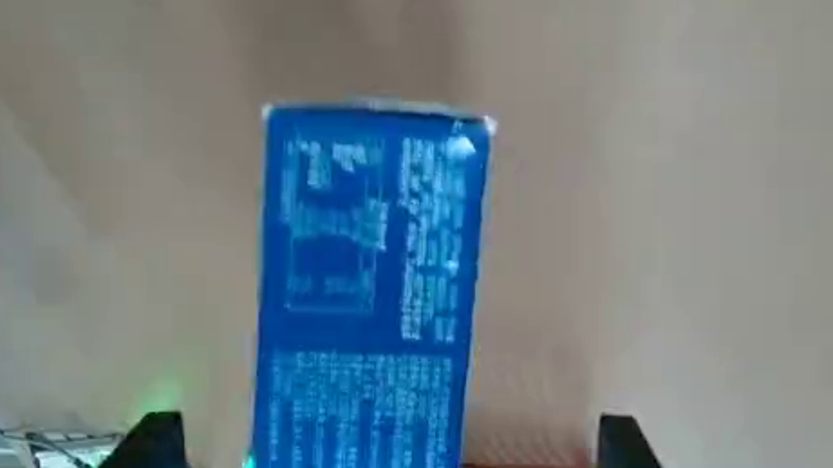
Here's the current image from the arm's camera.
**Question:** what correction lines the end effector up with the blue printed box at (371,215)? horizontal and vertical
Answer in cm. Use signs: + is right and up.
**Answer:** [-1.0, +4.0]

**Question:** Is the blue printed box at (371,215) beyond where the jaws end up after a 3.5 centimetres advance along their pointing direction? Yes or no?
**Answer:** yes

